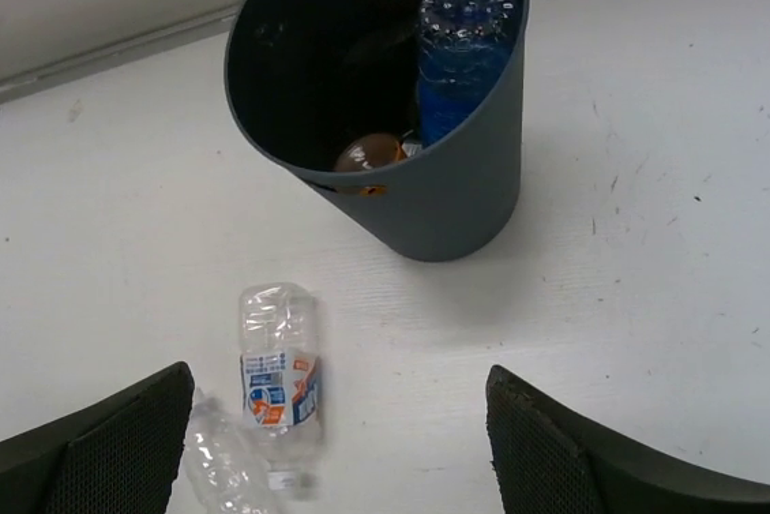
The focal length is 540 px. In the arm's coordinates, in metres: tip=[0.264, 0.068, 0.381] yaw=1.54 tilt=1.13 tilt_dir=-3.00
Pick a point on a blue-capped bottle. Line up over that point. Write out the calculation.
Blue-capped bottle: pixel (470, 21)
Where the gripper would land: (490, 413)
Offset right in the image ≈ 0.023 m, after correcting for the viewing angle (in raw pixels, the point is left of the landing spot)
Offset up in the image ≈ 0.221 m
Image right, in the arm's axes = (cos(yaw), sin(yaw)) = (cos(1.54), sin(1.54)) = (0.031, 1.000)
Image up, in the arm's axes = (-sin(yaw), cos(yaw)) = (-1.000, 0.031)
Move = offset right × image right + offset up × image up = 0.023 × (0.031, 1.000) + 0.221 × (-1.000, 0.031) = (-0.220, 0.030) m
New position = tip + move = (0.264, 0.068) + (-0.220, 0.030) = (0.044, 0.098) m
Distance to move = √((-0.220)² + 0.030²) = 0.222 m
Lined up already (within 0.02 m)? 0.222 ≥ 0.02, so no
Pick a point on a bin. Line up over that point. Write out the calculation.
Bin: pixel (300, 100)
Where the gripper would land: (490, 413)
Offset right in the image ≈ -0.112 m
Offset up in the image ≈ 0.229 m
Image right, in the arm's axes = (cos(yaw), sin(yaw)) = (cos(1.54), sin(1.54)) = (0.031, 1.000)
Image up, in the arm's axes = (-sin(yaw), cos(yaw)) = (-1.000, 0.031)
Move = offset right × image right + offset up × image up = -0.112 × (0.031, 1.000) + 0.229 × (-1.000, 0.031) = (-0.232, -0.105) m
New position = tip + move = (0.264, 0.068) + (-0.232, -0.105) = (0.032, -0.037) m
Distance to move = √((-0.232)² + (-0.105)²) = 0.255 m
Lined up already (within 0.02 m)? 0.255 ≥ 0.02, so no
